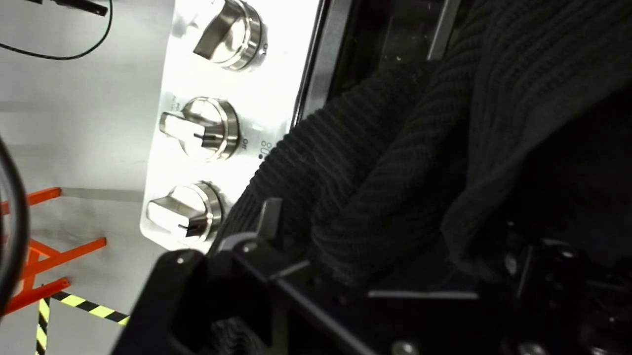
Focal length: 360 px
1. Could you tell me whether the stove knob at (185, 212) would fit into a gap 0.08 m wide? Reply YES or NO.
YES.
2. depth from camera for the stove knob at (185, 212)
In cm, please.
I'd estimate 26.7 cm.
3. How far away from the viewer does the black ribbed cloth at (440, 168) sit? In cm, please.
Estimated at 15.8 cm.
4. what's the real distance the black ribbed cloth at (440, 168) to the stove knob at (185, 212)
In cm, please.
18.8 cm or so.
